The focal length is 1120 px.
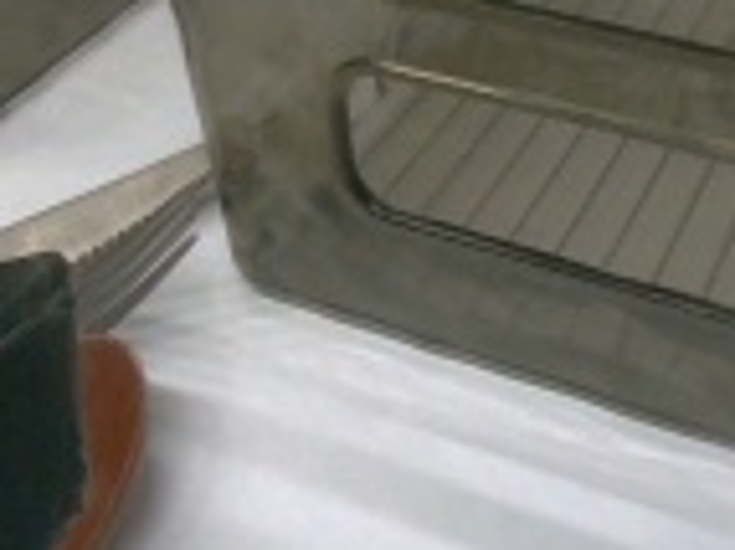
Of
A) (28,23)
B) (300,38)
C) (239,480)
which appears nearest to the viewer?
(300,38)

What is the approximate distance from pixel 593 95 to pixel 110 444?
9.3cm

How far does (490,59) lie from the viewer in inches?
6.25

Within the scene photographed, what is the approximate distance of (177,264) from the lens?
23.7cm

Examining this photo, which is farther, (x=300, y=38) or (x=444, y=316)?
(x=444, y=316)

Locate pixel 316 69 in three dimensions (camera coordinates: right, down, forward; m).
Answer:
(-0.008, -0.033, 0.179)

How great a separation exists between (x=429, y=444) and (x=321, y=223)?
0.144 feet

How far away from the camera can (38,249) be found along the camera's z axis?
0.233 m

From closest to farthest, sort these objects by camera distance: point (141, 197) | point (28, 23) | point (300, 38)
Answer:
point (300, 38) → point (141, 197) → point (28, 23)

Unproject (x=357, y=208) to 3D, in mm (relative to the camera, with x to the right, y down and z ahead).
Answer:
(-1, -12, 197)

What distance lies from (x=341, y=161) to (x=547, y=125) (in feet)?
0.262

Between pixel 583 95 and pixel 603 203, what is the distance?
0.082 meters

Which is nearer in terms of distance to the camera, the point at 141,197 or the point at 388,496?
the point at 388,496

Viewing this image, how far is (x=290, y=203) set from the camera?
205mm

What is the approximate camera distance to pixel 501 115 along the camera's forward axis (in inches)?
10.24

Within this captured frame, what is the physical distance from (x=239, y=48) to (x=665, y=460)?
3.90 inches

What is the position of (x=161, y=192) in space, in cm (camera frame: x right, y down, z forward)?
(-4.2, -1.8, 24.2)

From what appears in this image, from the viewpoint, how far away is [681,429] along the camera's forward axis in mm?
189

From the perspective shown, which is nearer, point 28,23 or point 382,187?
point 382,187

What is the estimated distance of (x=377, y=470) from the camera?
0.636 ft

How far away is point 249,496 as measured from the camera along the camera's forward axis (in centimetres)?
19.4

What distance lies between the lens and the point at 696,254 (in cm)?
21.8
